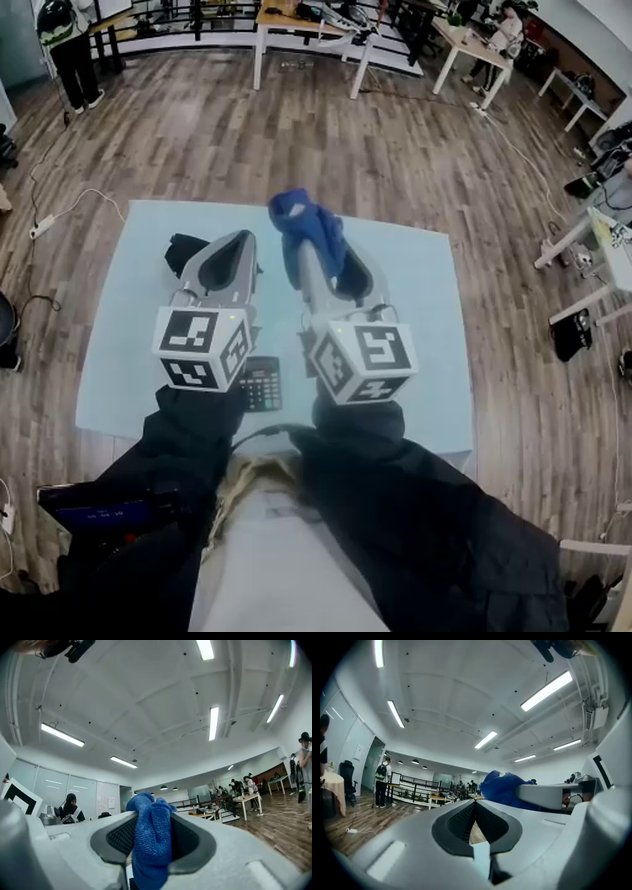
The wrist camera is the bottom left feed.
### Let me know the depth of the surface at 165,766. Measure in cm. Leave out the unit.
430.1

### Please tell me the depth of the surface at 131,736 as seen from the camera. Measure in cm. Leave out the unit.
308.3

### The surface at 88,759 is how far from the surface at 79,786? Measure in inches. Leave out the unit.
47.2

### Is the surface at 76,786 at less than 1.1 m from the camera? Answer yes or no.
no

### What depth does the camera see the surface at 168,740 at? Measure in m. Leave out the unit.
3.581

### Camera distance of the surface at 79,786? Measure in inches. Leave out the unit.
88.8

